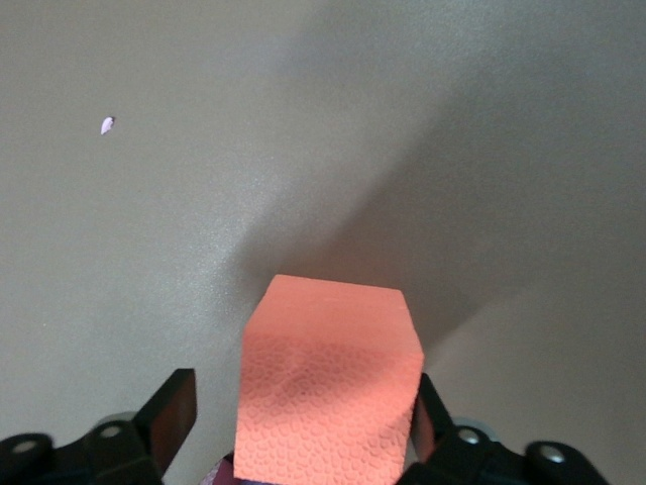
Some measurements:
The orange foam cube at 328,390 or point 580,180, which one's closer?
orange foam cube at 328,390
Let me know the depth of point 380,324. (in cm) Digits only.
14.6
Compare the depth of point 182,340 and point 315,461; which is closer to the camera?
point 315,461
